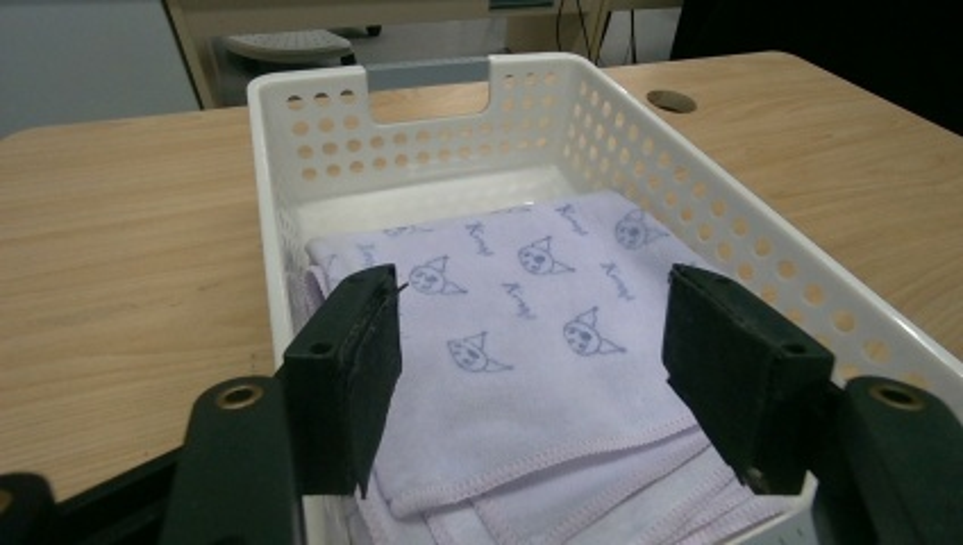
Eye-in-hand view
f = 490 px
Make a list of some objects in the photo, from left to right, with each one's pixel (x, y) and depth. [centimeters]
- light purple towel: [532, 332]; 22.6 cm
- white plastic basket: [550, 126]; 35.4 cm

